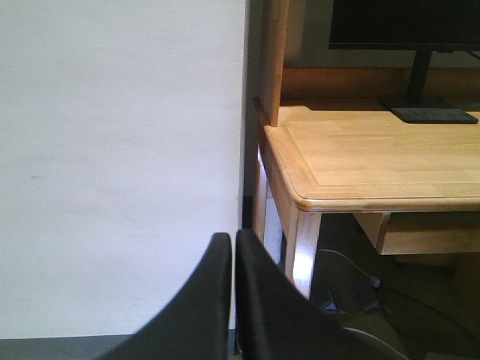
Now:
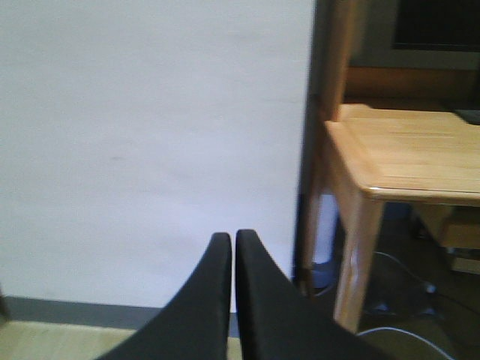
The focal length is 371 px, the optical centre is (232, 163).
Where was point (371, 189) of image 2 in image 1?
[307, 201]
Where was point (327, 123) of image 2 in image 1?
[266, 128]
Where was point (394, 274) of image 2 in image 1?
[342, 271]
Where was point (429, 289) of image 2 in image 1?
[375, 284]
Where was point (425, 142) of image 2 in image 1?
[362, 145]
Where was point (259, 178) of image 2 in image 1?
[198, 187]
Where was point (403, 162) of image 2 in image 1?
[341, 168]
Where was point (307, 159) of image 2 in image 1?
[250, 163]
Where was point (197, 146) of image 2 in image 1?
[129, 157]
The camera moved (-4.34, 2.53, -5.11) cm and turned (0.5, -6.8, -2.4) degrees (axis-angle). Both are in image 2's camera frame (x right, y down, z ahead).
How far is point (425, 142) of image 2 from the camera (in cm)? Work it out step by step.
In image 1: (362, 145)
Lens distortion: small
Corrected for the turn = (362, 145) rotated by (-0.5, 6.8, 2.4) degrees = (414, 154)
Disparity in y = 154 - 142 = 12 px
Pixels from centre = 154 - 163 = -9 px
Depth = (focal length * move down - pixels from centre * move ahead) / disparity = (371 * 2.53 - (-9) * (-5.11)) / 12 = (938.63 - 45.99) / 12 = 892.64 / 12 = 74.4 cm
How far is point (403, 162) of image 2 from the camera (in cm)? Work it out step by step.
In image 1: (341, 168)
Lens distortion: small
Corrected for the turn = (341, 168) rotated by (-0.5, 6.8, 2.4) degrees = (390, 177)
Disparity in y = 177 - 162 = 15 px
Pixels from centre = 177 - 163 = 14 px
Depth = (focal length * move down - pixels from centre * move ahead) / disparity = (371 * 2.53 - 14 * (-5.11)) / 15 = (938.63 - (-71.54)) / 15 = 1010.17 / 15 = 67.3 cm
